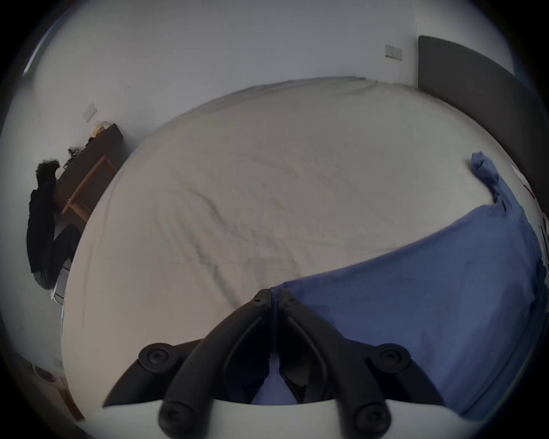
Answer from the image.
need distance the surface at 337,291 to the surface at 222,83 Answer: 1078 mm
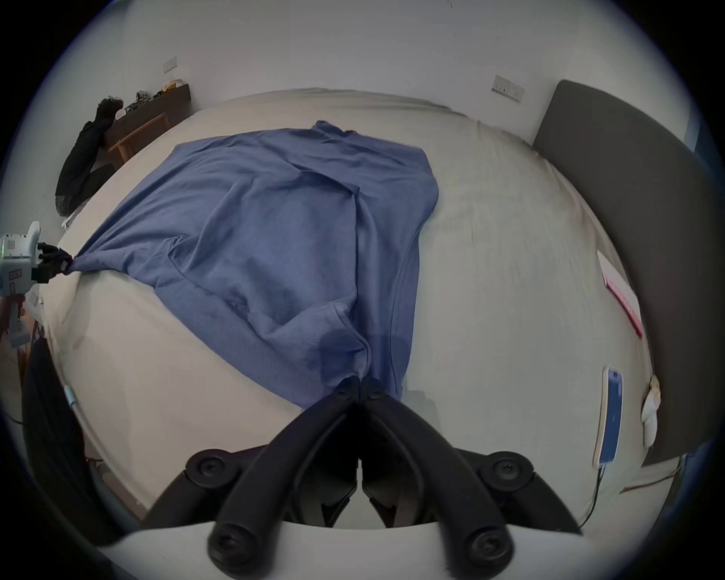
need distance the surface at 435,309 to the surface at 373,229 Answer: 105 mm
